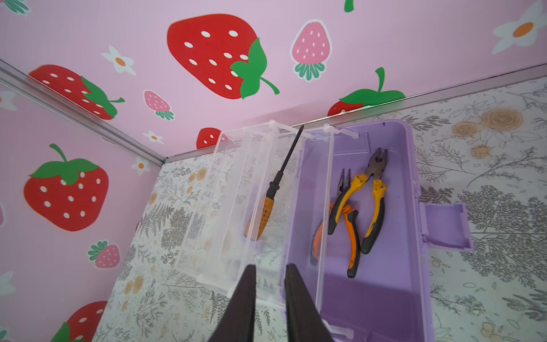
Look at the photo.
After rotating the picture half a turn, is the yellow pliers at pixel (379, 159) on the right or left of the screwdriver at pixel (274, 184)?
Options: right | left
left

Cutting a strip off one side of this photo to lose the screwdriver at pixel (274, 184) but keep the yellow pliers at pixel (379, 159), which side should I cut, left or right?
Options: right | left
left

